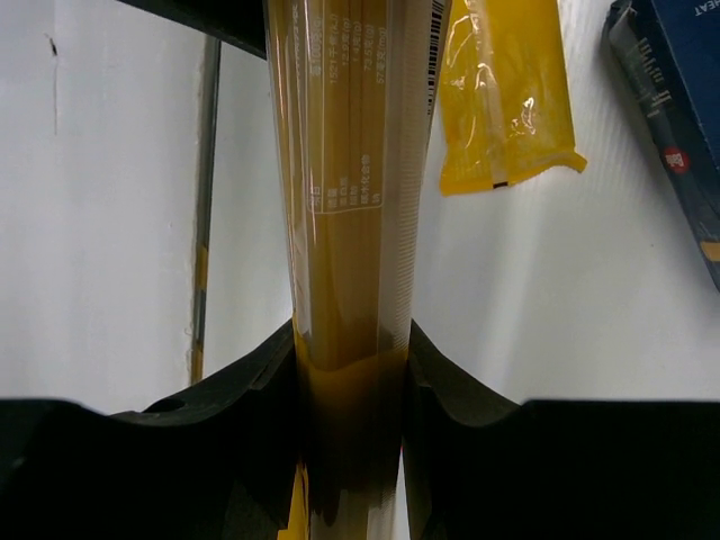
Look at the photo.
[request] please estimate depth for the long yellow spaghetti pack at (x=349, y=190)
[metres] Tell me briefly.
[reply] The distance from the camera to the long yellow spaghetti pack at (x=349, y=190) is 0.081 metres.
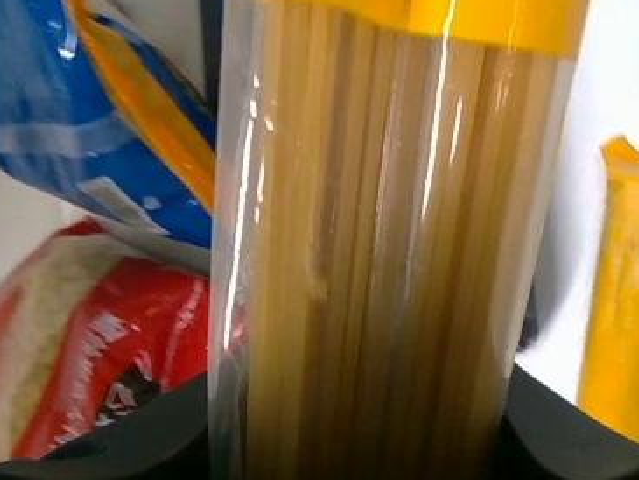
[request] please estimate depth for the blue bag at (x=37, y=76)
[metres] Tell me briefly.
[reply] The distance from the camera to the blue bag at (x=37, y=76) is 0.290 metres.
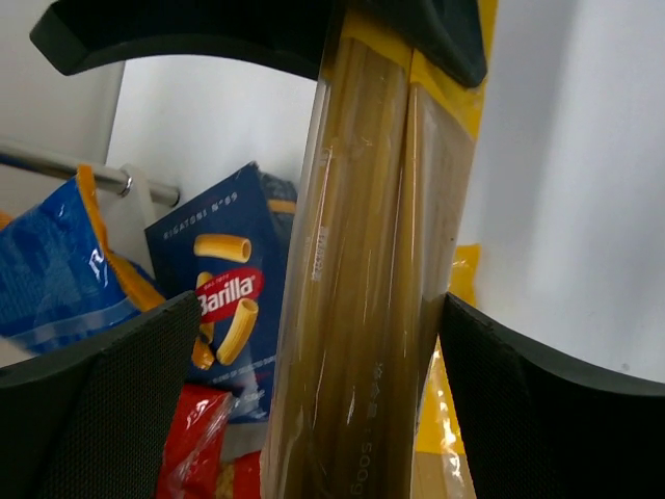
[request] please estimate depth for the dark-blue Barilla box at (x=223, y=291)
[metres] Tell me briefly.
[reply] The distance from the camera to the dark-blue Barilla box at (x=223, y=291) is 0.346 metres.
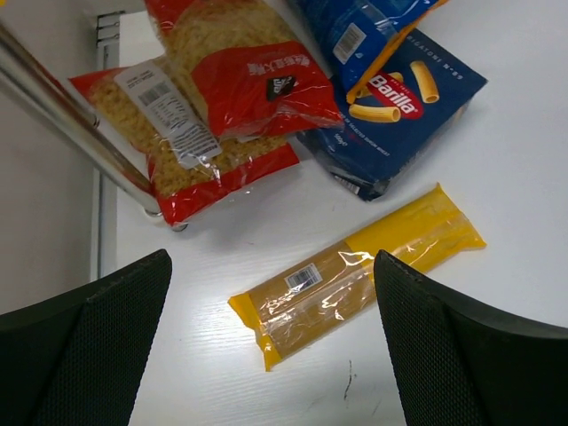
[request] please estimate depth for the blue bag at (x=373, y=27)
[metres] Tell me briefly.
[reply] The distance from the camera to the blue bag at (x=373, y=27) is 0.367 metres.
